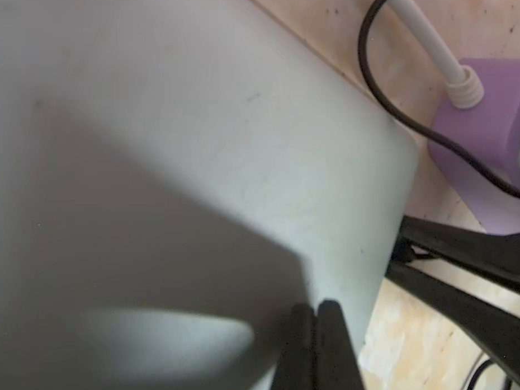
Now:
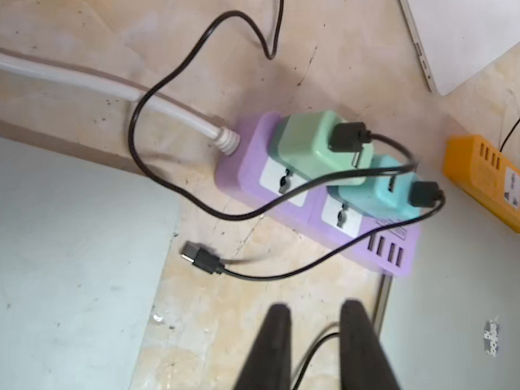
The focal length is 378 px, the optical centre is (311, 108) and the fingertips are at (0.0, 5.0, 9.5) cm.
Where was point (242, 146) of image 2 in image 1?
[490, 102]
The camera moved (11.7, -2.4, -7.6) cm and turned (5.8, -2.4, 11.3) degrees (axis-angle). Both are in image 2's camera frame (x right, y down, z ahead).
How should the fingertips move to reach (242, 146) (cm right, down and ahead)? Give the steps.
Same point in image 1: (490, 102)
Lens distortion: small
Without the rotation = (490, 102) rotated by (-5.8, 2.4, -11.3) degrees = (508, 103)
Disparity in x = 508 − 242 = 266 px
Pixels from centre = 508 − 311 = 197 px
Depth = (focal length × move right − pixels from centre × move ahead) ÷ disparity = (378 × 11.7 − 197 × (-7.6)) ÷ 266 = (4422.6 − (-1497.2)) ÷ 266 = 5919.8 ÷ 266 = 22.3 cm
Right of the camera ≈ -4.0 cm
Down from the camera ≈ 2.1 cm
From the fingertips = (right, down, depth) − fingertips = (-4.0, 2.1, 22.3) − (0.0, 5.0, 9.5) = (-4.0, -2.9, 12.8) cm
Is that point where the fingertips would close? no
